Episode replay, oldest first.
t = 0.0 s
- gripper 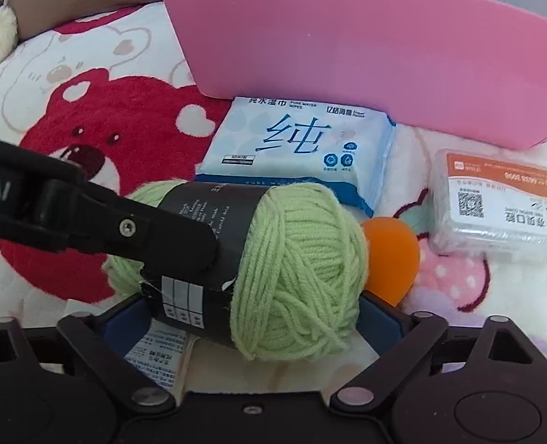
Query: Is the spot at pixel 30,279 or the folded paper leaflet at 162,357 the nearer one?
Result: folded paper leaflet at 162,357
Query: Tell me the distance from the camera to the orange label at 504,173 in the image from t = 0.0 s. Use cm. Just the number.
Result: 17.7
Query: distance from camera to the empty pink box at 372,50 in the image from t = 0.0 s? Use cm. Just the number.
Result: 19.3
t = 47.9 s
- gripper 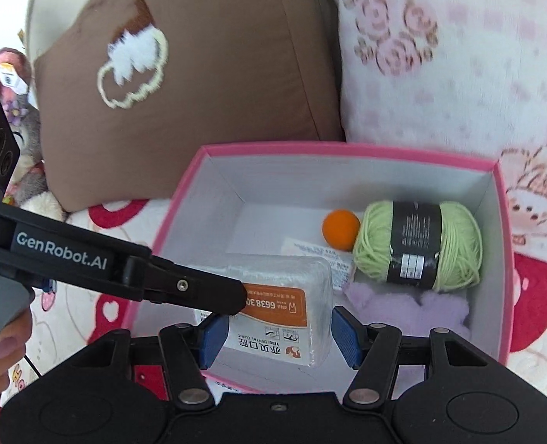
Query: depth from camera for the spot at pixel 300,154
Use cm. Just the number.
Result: 26.6
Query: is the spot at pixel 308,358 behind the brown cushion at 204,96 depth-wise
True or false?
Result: False.
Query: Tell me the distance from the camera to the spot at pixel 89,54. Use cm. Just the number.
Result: 28.9
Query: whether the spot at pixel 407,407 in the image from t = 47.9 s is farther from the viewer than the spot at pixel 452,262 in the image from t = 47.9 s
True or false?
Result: False.
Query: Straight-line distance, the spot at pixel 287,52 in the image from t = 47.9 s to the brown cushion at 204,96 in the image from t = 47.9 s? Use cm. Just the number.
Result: 9.1
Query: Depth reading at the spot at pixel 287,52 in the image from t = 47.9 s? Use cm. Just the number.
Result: 21.8
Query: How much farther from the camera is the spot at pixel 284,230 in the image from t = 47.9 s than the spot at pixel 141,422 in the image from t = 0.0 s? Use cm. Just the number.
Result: 27.4
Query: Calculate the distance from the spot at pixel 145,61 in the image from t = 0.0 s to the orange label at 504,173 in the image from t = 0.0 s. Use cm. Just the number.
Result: 34.7
